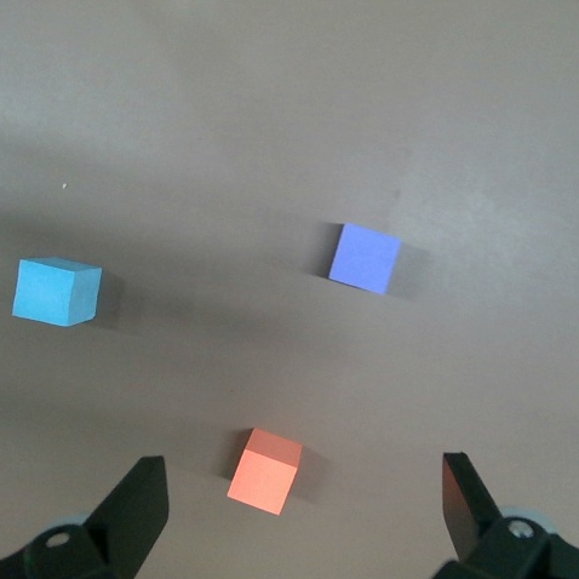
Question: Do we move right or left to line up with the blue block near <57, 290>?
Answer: Left, I think.

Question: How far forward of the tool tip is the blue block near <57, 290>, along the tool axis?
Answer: Estimated 32.8 cm.

